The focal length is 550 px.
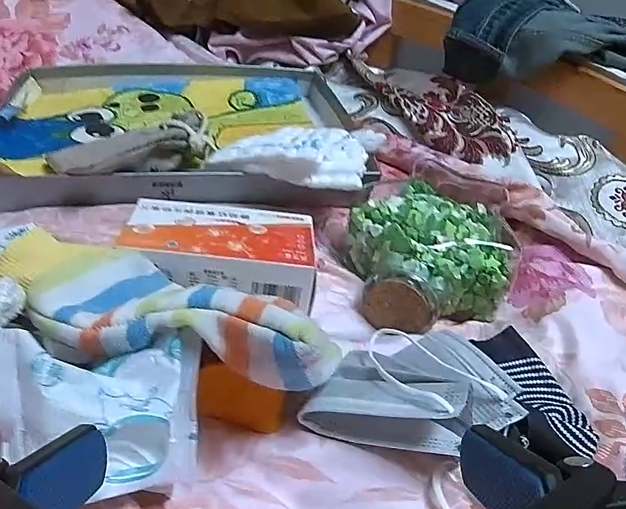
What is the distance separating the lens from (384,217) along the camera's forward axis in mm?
421

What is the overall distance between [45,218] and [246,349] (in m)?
0.264

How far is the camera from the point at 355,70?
70.1cm

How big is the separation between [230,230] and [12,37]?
1.611 feet

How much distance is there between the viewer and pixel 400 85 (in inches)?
26.28

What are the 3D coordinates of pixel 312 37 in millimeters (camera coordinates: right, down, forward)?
(2, -289, 692)

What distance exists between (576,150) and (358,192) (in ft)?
0.860

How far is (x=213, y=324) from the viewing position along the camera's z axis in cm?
21.4

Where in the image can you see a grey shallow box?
(159,195)

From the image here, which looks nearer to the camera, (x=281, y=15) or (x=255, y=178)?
(x=255, y=178)

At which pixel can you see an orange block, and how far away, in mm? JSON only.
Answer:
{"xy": [240, 400], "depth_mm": 261}

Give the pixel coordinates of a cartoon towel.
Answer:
(145, 114)

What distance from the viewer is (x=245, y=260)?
0.333 m

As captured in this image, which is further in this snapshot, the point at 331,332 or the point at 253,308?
the point at 331,332

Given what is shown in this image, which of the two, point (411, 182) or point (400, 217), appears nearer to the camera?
point (400, 217)

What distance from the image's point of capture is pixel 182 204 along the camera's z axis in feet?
1.264

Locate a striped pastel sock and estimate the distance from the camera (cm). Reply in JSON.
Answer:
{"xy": [159, 316], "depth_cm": 21.2}

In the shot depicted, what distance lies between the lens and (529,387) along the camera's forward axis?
0.330 meters

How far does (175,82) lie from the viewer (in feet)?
2.030

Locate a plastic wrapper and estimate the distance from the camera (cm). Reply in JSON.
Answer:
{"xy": [101, 408], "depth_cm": 17.0}

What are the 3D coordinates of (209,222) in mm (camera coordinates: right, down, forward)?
(-69, -22, 364)

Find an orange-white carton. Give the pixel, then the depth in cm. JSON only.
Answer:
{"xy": [225, 250], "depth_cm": 33.6}

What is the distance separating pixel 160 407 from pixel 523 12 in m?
0.610
